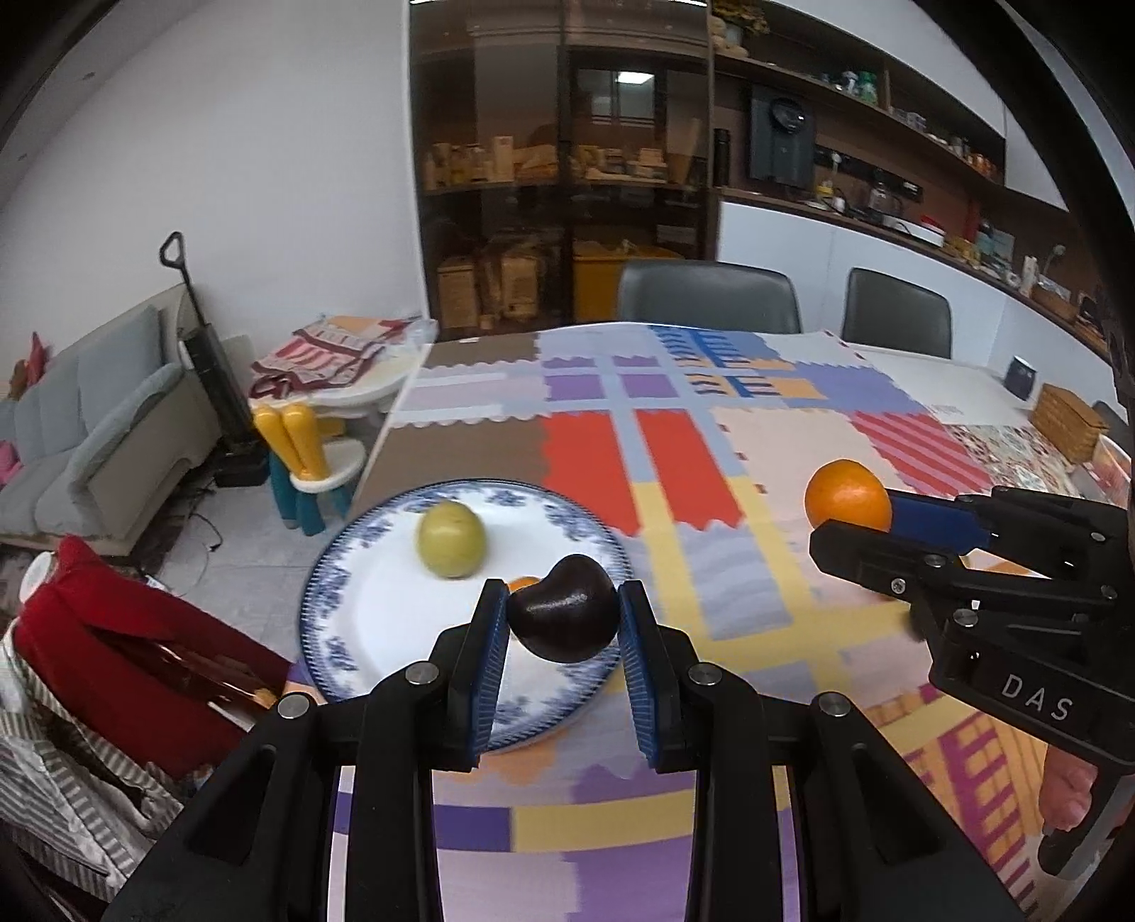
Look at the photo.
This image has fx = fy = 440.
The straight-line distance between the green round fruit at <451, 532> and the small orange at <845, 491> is 215 mm.
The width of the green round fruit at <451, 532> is 44 mm.
